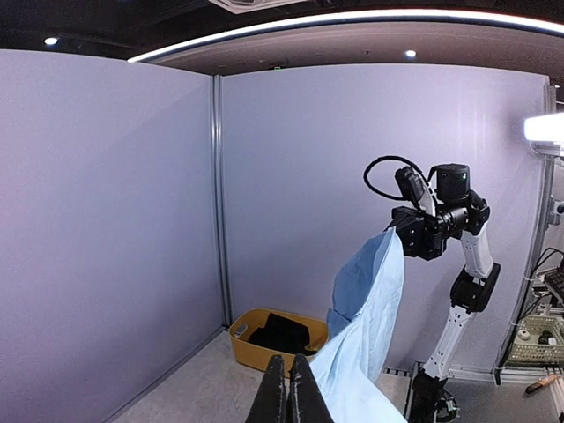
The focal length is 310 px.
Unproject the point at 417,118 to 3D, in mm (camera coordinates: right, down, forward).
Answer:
(364, -253, 766)

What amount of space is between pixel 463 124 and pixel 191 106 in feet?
2.641

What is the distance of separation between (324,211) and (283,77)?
0.437 metres

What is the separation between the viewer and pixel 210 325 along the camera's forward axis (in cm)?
110.5

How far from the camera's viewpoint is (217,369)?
0.909 meters

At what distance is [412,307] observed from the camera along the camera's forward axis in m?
0.871

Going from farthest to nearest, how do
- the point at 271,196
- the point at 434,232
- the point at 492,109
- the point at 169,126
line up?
the point at 271,196, the point at 169,126, the point at 492,109, the point at 434,232

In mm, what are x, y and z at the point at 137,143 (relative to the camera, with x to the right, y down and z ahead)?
(-384, -181, 747)

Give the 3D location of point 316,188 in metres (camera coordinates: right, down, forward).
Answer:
(0.103, -0.072, 0.937)

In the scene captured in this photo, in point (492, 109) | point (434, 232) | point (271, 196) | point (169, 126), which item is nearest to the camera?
point (434, 232)

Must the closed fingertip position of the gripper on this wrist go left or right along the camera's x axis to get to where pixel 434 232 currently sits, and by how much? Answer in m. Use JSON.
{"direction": "right", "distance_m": 0.232}

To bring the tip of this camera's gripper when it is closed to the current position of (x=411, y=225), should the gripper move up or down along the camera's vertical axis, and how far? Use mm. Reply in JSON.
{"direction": "up", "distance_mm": 31}

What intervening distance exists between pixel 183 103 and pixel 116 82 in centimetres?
25.9

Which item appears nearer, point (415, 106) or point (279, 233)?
point (415, 106)

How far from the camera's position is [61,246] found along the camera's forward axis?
56.8cm

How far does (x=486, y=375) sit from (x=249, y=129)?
114.7 centimetres

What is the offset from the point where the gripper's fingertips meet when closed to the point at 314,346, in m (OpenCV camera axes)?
(0.109, 0.421, 0.927)

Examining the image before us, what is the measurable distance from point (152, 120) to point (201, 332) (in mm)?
746

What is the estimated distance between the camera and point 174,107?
85.3cm

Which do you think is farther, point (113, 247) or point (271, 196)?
point (271, 196)

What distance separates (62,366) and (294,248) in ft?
2.537

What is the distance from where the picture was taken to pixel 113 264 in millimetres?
707

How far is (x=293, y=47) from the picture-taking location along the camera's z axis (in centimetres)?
323.2

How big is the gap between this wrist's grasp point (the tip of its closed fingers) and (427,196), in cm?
43.8

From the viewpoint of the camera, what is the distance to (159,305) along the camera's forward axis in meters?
0.867

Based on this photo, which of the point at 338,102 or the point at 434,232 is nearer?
the point at 434,232

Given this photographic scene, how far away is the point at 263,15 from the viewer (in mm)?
2717
